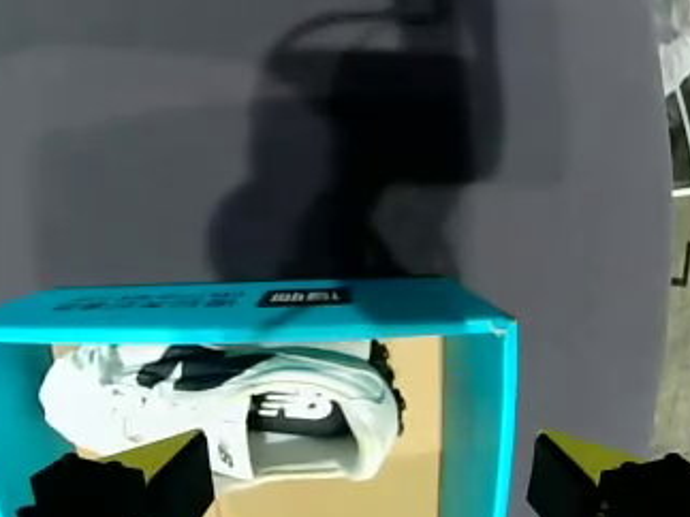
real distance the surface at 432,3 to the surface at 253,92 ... 16.7 centimetres
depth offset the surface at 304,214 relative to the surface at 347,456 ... 7.5 centimetres
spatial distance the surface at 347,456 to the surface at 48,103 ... 39.2 centimetres
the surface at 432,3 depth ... 33.2 centimetres
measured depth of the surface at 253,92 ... 33.9 centimetres
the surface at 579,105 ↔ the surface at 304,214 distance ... 25.7 centimetres
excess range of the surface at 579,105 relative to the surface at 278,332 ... 12.8 centimetres
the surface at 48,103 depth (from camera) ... 33.5 centimetres
